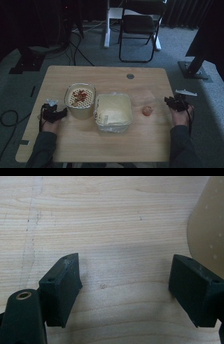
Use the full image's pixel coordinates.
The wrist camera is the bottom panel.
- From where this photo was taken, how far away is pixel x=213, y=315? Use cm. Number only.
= 7.2
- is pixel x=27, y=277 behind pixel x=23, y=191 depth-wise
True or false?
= false
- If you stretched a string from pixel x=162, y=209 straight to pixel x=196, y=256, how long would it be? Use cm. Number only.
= 5.6
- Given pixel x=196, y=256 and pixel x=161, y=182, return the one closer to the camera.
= pixel x=196, y=256
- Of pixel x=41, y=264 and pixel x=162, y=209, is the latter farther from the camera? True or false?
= true
